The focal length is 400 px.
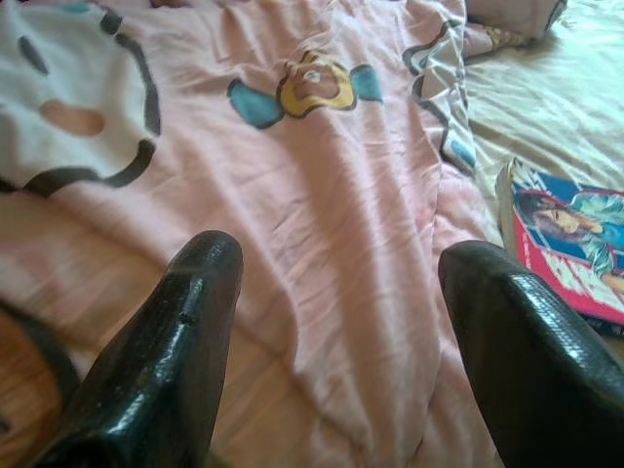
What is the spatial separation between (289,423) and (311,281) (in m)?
0.076

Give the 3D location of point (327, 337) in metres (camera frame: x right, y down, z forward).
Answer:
(0.009, 0.054, 0.218)

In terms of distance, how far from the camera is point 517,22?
559 millimetres

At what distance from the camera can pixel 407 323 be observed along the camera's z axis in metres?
0.222

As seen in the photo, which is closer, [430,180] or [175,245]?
[175,245]

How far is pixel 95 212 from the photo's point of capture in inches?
7.52

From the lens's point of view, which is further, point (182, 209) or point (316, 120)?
point (316, 120)

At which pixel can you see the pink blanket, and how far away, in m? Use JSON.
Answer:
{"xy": [322, 195], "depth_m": 0.260}

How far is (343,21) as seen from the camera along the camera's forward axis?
35.7 cm

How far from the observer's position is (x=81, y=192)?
0.625ft

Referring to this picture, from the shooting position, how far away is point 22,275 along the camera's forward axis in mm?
176

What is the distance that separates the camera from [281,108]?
1.001 ft

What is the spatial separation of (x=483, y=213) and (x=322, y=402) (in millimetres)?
188

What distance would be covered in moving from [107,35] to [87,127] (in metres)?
0.081

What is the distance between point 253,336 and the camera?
0.207m

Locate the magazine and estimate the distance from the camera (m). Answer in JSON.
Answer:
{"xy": [565, 245], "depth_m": 0.298}

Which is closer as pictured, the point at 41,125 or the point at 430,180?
the point at 41,125

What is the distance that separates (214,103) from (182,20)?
0.092 metres

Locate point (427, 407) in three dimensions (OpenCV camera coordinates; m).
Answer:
(0.062, 0.089, 0.210)
